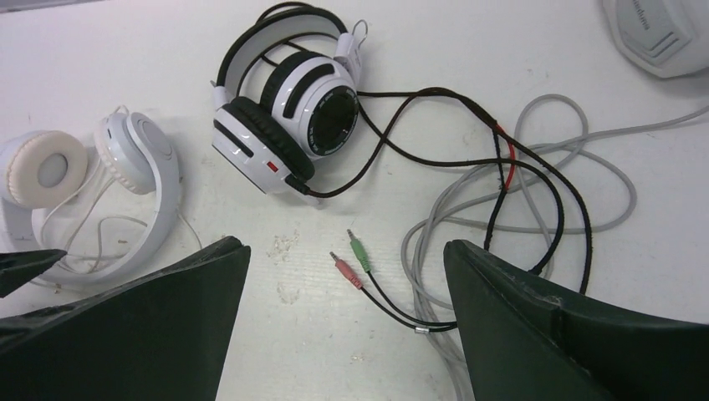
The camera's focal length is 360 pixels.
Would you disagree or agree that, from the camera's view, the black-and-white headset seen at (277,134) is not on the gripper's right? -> agree
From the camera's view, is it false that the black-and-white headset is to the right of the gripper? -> yes
